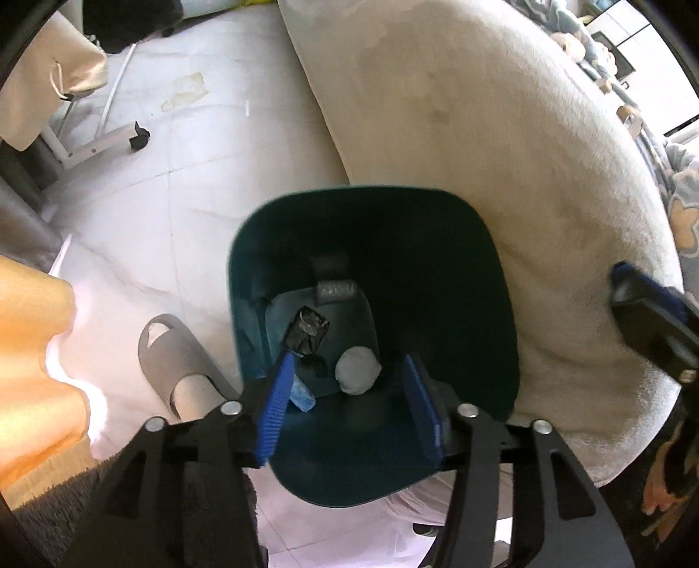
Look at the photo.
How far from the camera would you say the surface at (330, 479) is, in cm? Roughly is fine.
Roughly 16 cm from the viewpoint.
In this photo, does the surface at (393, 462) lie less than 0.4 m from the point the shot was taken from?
Yes
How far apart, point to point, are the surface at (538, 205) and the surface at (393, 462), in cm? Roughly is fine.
~22 cm
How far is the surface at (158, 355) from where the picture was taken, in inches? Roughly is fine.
Depth: 13 in.
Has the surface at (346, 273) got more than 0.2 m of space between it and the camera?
Yes
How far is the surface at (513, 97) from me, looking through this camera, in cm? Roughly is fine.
About 13 cm from the camera.
